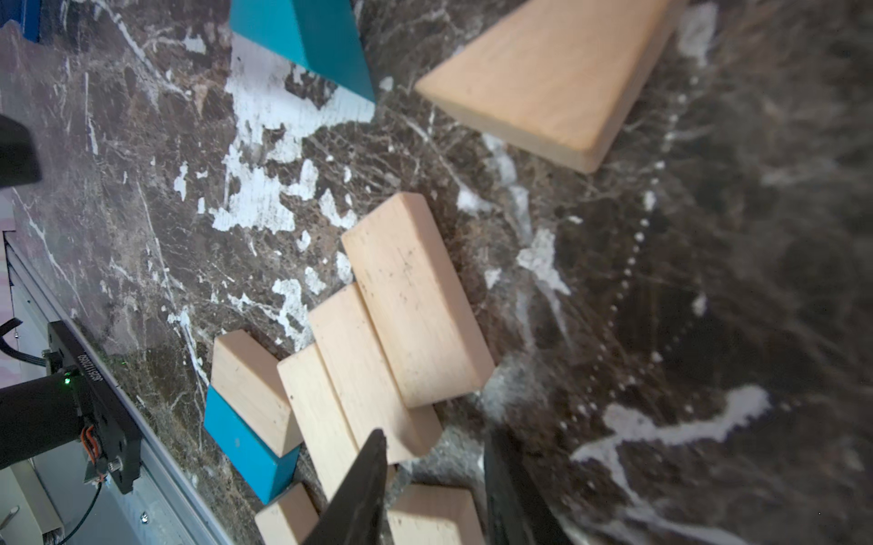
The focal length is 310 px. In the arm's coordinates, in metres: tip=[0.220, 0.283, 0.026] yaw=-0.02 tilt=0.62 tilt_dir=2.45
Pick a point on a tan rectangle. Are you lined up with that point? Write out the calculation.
Tan rectangle: at (441, 362)
Going straight down, the gripper lands at: (457, 421)
Offset right in the image: about 0.002 m
Offset up in the image: about 0.027 m
Image right, in the arm's axes = (cos(yaw), sin(yaw)) = (cos(-0.02), sin(-0.02)) = (1.000, -0.020)
Image up, in the arm's axes = (-sin(yaw), cos(yaw)) = (0.020, 1.000)
Move = offset right * image right + offset up * image up = 0.002 * (1.000, -0.020) + 0.027 * (0.020, 1.000) = (0.003, 0.027) m
New position = tip + move = (0.220, 0.283) + (0.003, 0.027) = (0.223, 0.310) m
Distance to move = sqrt(0.003^2 + 0.027^2) = 0.027 m
Lined up (within 0.02 m)? 0.027 >= 0.02, so no
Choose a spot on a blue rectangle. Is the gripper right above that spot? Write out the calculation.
Blue rectangle: at (265, 470)
Going straight down, the gripper lands at: (457, 421)
Offset right in the image: about -0.096 m
Offset up in the image: about -0.044 m
Image right, in the arm's axes = (cos(yaw), sin(yaw)) = (cos(-0.02), sin(-0.02)) = (1.000, -0.020)
Image up, in the arm's axes = (-sin(yaw), cos(yaw)) = (0.020, 1.000)
Move = offset right * image right + offset up * image up = -0.096 * (1.000, -0.020) + (-0.044) * (0.020, 1.000) = (-0.097, -0.042) m
New position = tip + move = (0.220, 0.283) + (-0.097, -0.042) = (0.123, 0.241) m
Distance to move = sqrt((-0.097)^2 + (-0.042)^2) = 0.106 m
Lined up (within 0.02 m)? 0.106 >= 0.02, so no
